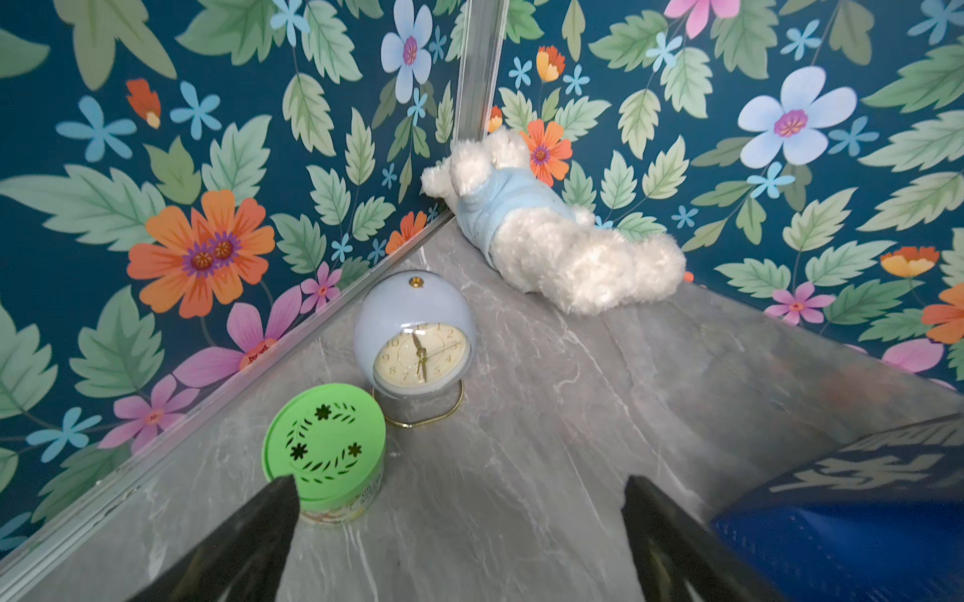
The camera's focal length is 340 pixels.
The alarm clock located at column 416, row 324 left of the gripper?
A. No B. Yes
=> B. Yes
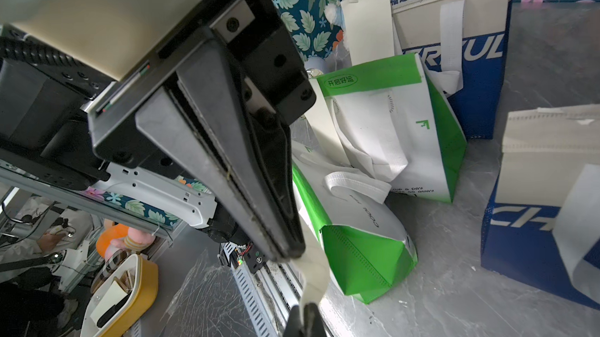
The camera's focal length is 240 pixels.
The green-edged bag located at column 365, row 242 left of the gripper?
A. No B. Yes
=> A. No
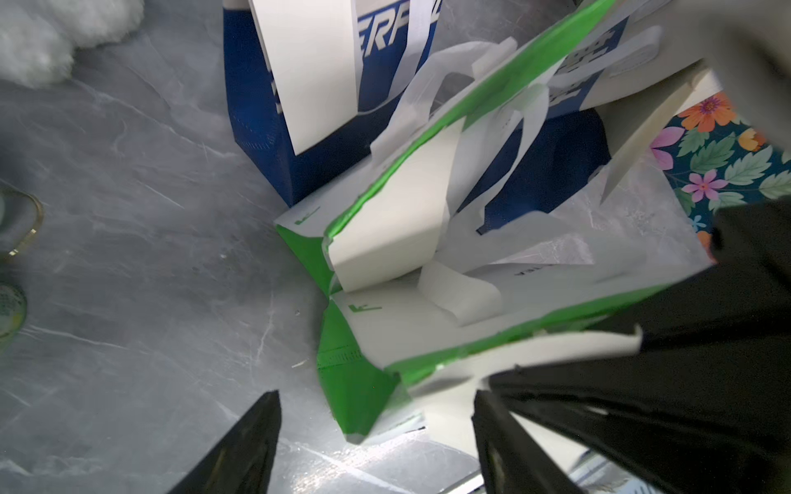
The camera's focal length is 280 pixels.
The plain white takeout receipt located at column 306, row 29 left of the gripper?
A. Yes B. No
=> A. Yes
